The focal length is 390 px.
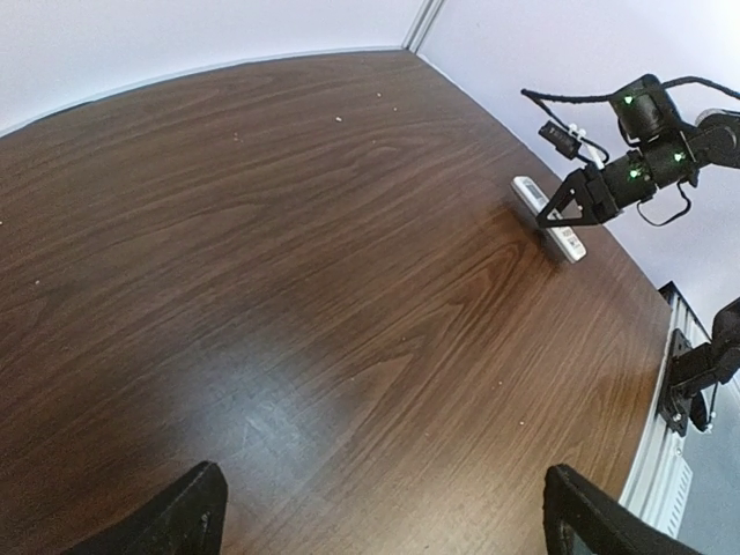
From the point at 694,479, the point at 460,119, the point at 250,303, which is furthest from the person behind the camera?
the point at 460,119

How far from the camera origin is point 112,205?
27.9 centimetres

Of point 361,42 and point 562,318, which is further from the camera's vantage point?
point 361,42

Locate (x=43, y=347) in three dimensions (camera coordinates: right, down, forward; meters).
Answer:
(-0.238, 0.041, 0.202)

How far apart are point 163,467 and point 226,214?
213 mm

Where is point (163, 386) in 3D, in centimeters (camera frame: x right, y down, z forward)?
(-14.5, 6.5, 22.8)

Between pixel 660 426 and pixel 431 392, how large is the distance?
0.35m

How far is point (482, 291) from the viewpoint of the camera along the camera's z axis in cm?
38.5

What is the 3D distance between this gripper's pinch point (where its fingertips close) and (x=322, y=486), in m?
0.17

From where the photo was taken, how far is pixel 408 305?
1.119ft

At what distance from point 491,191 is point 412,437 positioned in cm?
34.6

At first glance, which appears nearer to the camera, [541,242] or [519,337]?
[519,337]

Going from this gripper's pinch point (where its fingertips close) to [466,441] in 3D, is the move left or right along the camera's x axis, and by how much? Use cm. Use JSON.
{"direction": "right", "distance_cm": 6.8}

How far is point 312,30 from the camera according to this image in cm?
53.7

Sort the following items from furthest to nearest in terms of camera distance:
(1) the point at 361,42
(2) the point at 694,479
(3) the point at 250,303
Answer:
(1) the point at 361,42, (2) the point at 694,479, (3) the point at 250,303

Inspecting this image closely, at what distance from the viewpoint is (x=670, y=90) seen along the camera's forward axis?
0.46 metres

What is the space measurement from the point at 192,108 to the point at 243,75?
0.10 metres

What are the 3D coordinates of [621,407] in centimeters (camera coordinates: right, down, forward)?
(28.1, 13.7, 38.0)

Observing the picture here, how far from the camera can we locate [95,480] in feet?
0.59

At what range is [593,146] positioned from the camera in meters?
0.40

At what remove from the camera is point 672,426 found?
39.5 cm

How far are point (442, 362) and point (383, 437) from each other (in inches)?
3.41

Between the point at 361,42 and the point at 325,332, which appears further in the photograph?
the point at 361,42

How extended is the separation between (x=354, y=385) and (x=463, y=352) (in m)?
0.11

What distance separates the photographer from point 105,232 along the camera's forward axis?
26.4cm

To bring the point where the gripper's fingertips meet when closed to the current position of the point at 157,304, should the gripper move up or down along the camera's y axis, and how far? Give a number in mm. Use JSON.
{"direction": "up", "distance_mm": 42}

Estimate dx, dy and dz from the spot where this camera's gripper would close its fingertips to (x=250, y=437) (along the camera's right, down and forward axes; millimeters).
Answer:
(-87, 45, 142)
